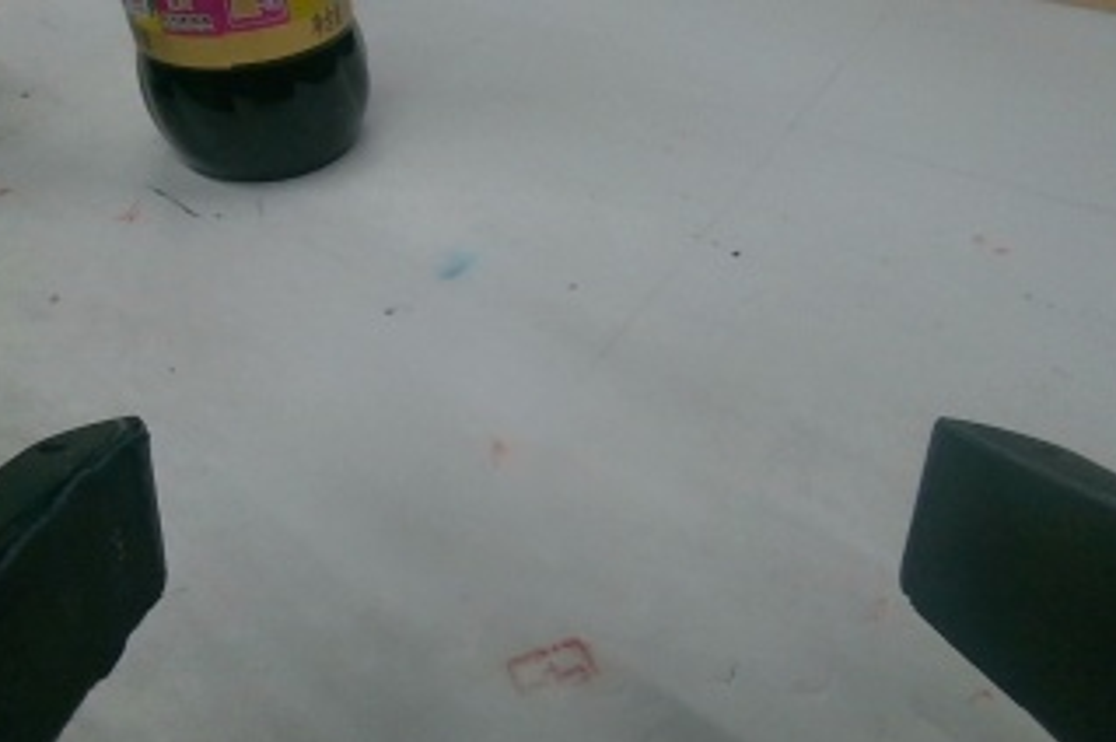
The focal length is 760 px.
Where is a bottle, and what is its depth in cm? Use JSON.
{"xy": [253, 113], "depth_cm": 20.8}
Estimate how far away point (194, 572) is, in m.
0.140
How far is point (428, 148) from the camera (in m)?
0.235
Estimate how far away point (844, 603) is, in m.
0.134
